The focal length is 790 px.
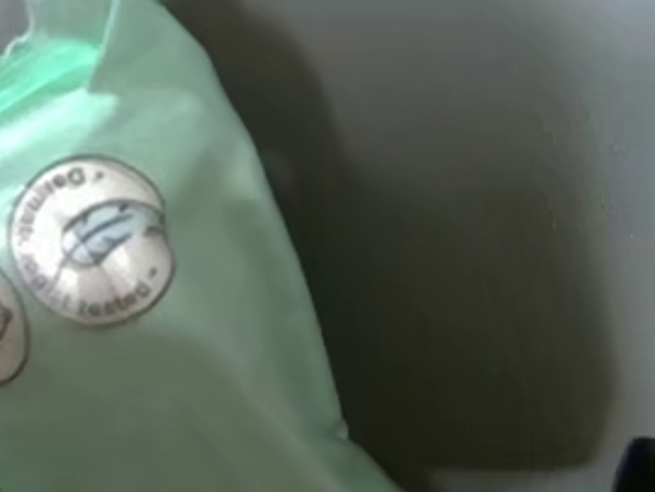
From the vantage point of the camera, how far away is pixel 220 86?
8.5 cm

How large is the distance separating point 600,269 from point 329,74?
42 mm

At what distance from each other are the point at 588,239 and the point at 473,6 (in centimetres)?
3.2

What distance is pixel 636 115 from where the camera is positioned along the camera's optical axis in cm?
10.0

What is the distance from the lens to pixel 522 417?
0.112m

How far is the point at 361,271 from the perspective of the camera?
10.1cm

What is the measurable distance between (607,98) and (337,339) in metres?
0.043

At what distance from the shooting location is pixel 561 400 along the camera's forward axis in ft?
0.367

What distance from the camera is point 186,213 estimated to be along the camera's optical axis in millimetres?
79

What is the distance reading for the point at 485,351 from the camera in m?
0.108

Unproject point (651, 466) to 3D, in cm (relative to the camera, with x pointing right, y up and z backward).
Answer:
(3.3, -2.3, -9.1)

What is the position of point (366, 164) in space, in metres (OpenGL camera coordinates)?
(0.004, 0.010, -0.097)

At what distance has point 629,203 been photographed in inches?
4.08

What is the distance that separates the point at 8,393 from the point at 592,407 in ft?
0.247

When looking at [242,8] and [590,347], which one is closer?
[242,8]

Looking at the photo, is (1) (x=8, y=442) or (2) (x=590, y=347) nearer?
(1) (x=8, y=442)

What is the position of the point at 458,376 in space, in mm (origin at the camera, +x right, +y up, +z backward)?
(16, -17, -108)

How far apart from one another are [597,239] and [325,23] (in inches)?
1.70

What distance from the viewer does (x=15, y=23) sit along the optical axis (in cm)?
8.4

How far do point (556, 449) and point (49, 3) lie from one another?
0.283ft
